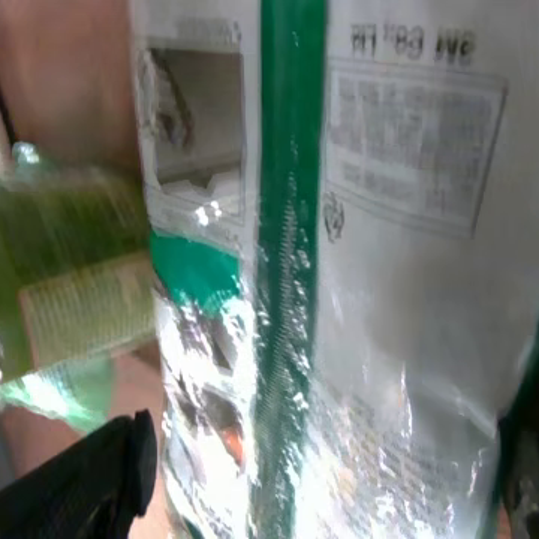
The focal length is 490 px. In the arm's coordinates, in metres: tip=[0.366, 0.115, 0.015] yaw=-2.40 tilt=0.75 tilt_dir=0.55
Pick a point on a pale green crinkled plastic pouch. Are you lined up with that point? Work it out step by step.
Pale green crinkled plastic pouch: at (391, 141)
Spot straight below the gripper: (363, 416)
Gap right in the image ≈ 0.004 m
Gap up in the image ≈ 0.057 m
Image right, in the arm's axes = (cos(yaw), sin(yaw)) = (cos(-2.40), sin(-2.40)) = (-0.737, -0.675)
Image up, in the arm's axes = (-sin(yaw), cos(yaw)) = (0.675, -0.737)
Move = gap right × image right + gap up × image up = 0.004 × (-0.737, -0.675) + 0.057 × (0.675, -0.737) = (0.036, -0.045) m
Goal = tip + move = (0.366, 0.115) + (0.036, -0.045) = (0.402, 0.070) m
Distance to move = √(0.036² + (-0.045)²) = 0.058 m
Lined up (within 0.02 m)? 0.058 ≥ 0.02, so no
